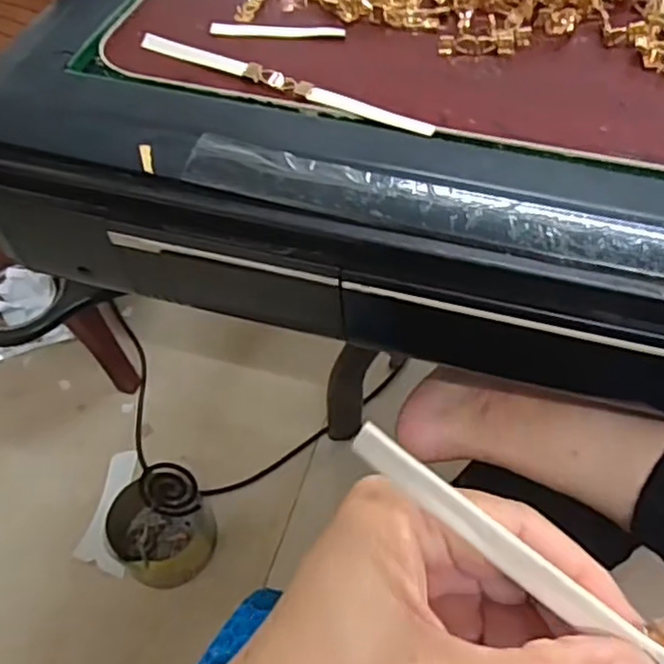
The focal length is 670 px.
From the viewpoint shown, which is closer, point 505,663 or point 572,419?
point 505,663

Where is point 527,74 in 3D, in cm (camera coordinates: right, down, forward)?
(13.0, -17.1, 42.7)

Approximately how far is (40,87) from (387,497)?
380 mm

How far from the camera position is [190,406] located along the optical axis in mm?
1177

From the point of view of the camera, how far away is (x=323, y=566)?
0.18 metres

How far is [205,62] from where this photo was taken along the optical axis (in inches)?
17.51

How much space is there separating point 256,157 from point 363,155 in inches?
2.49

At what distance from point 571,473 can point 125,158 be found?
1.222 ft

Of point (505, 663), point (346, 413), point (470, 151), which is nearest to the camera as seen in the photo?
point (505, 663)

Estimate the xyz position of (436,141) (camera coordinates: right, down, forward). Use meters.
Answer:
(0.063, -0.115, 0.394)

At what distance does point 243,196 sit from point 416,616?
279 millimetres

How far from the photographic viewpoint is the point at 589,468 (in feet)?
1.56

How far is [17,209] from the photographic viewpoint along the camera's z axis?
0.47 metres

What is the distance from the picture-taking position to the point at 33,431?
1.17 m

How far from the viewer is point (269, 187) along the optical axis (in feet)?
1.27

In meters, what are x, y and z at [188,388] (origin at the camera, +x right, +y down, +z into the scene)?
(-0.248, 0.096, 1.193)

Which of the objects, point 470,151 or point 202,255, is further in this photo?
point 202,255

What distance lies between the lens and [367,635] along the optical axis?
16.6 centimetres

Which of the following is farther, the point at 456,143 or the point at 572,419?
the point at 572,419

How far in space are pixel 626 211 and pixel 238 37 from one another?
0.941 ft

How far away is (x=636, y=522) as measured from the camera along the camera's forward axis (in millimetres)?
454

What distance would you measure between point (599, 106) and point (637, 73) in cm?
4.9

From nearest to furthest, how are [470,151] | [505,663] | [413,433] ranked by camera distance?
1. [505,663]
2. [470,151]
3. [413,433]
